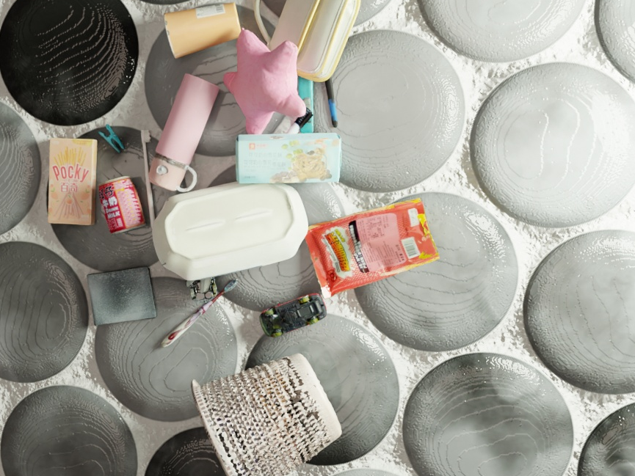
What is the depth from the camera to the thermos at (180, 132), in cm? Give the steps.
Edges: (198, 76), (169, 191)
Actual size across the line of sight: about 20.5 cm
Size in pixels = sqrt((198 - 169)^2 + (191 - 76)^2) = 119 px
Focal length: about 670 px
Depth = focal length * actual size / size in pixels = 670 * 20.5 / 119 = 115.4 cm
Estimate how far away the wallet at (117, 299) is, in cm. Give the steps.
Edges: (90, 300), (153, 292)
Actual size across the line of sight: about 11.7 cm
Size in pixels = sqrt((153 - 90)^2 + (300 - 292)^2) = 64 px
Depth = focal length * actual size / size in pixels = 670 * 11.7 / 64 = 122.5 cm
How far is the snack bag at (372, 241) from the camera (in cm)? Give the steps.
Edges: (313, 262), (429, 227)
Actual size across the line of sight: about 20.4 cm
Size in pixels = sqrt((429 - 313)^2 + (262 - 227)^2) = 121 px
Depth = focal length * actual size / size in pixels = 670 * 20.4 / 121 = 113.0 cm
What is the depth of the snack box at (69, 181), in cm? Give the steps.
Edges: (73, 138), (70, 225)
Actual size across the line of sight: about 15.8 cm
Size in pixels = sqrt((73 - 70)^2 + (225 - 138)^2) = 87 px
Depth = focal length * actual size / size in pixels = 670 * 15.8 / 87 = 121.7 cm
